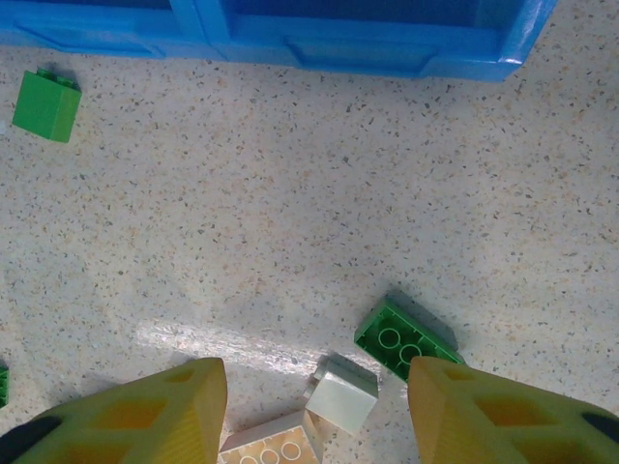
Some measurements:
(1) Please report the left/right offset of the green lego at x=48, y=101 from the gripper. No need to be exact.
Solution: left 0.18 metres
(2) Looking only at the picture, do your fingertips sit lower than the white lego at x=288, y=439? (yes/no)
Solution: no
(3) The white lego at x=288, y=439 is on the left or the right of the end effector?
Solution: left
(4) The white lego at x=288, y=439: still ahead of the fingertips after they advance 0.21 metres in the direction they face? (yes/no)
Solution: no
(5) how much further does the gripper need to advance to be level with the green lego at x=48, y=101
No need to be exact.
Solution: 0.20 metres
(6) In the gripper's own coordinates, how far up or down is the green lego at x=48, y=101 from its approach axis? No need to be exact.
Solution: up 0.04 metres
